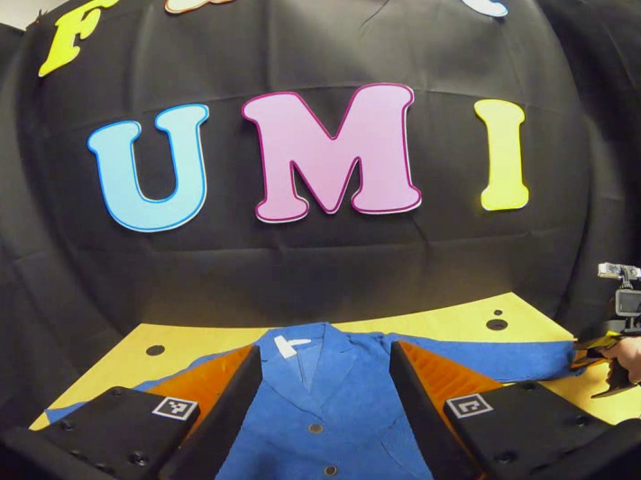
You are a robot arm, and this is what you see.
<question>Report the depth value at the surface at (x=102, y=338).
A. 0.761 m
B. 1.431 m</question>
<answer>A. 0.761 m</answer>
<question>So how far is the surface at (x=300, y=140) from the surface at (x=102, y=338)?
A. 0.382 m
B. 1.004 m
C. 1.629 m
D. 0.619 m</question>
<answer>B. 1.004 m</answer>
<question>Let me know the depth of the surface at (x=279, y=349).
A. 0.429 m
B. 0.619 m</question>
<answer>B. 0.619 m</answer>
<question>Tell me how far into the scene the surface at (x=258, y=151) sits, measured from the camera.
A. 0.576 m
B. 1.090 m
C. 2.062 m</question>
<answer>A. 0.576 m</answer>
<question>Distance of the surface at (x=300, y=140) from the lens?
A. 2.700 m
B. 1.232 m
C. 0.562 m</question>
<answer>C. 0.562 m</answer>
